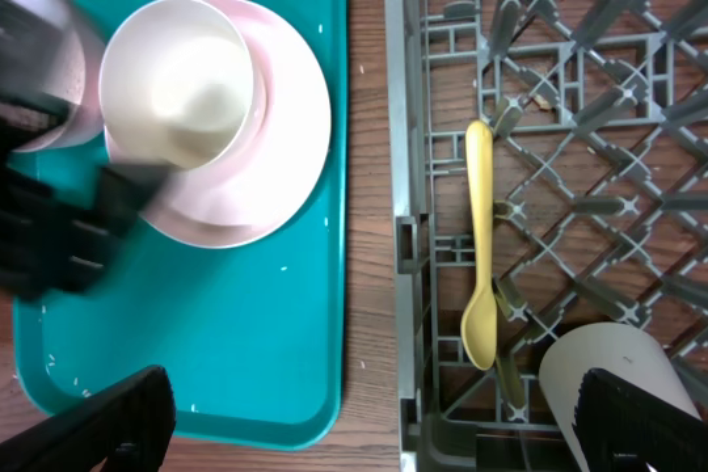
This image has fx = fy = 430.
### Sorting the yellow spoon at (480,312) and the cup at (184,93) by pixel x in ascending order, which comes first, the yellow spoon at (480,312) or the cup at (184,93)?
the cup

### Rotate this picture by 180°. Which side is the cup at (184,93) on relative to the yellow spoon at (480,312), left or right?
right

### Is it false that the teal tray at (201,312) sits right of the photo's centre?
yes

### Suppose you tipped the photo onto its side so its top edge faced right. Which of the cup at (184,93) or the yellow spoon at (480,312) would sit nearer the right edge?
the cup

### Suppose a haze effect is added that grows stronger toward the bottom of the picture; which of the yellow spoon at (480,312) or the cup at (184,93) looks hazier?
the yellow spoon

